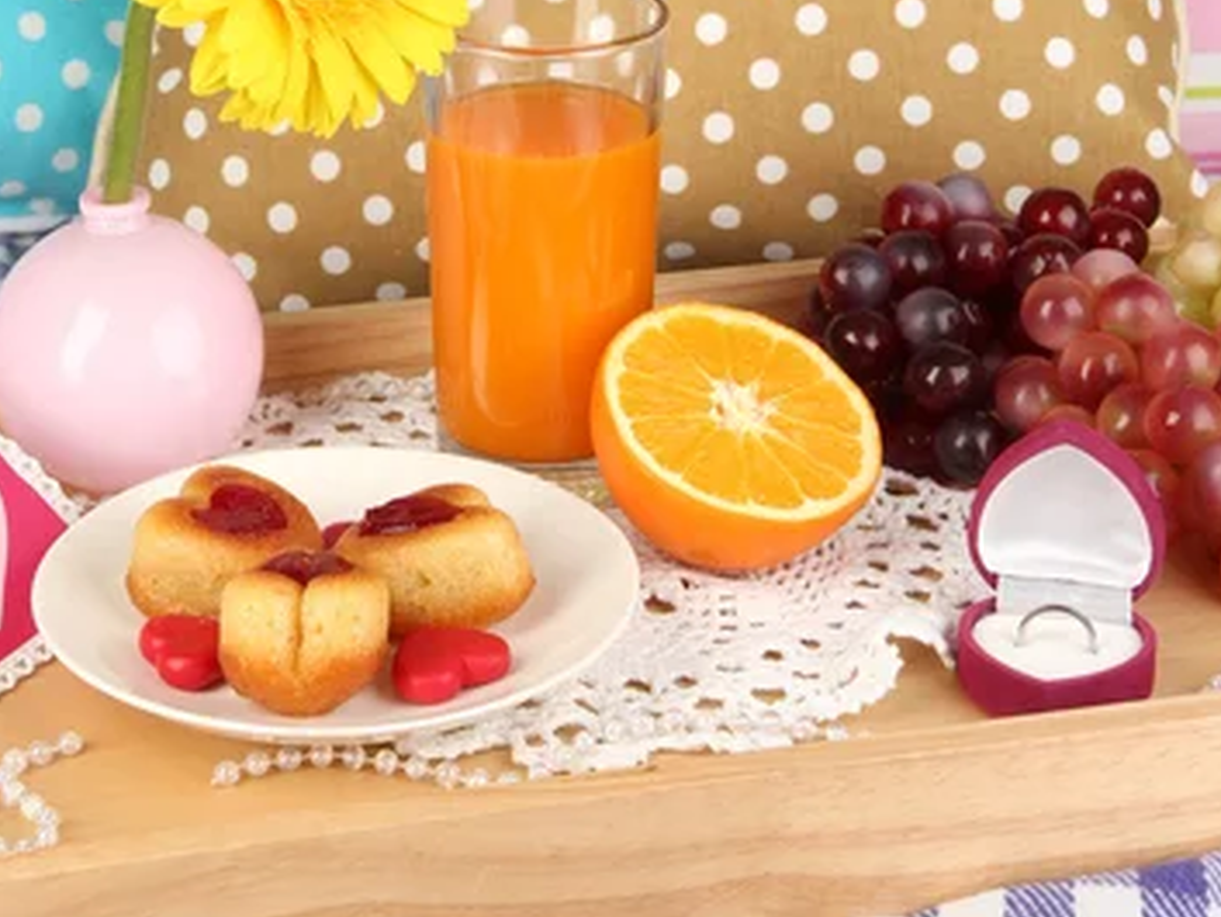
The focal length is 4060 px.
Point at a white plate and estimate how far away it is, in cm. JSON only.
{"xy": [351, 489], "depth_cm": 112.7}
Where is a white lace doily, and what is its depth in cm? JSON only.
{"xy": [693, 617], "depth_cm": 110.2}
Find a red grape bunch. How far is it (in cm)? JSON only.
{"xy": [973, 309], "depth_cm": 121.7}
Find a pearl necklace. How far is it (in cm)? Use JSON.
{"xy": [361, 759], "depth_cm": 102.9}
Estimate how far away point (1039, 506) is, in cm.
107.7
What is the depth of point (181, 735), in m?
1.046
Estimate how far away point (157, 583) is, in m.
1.052
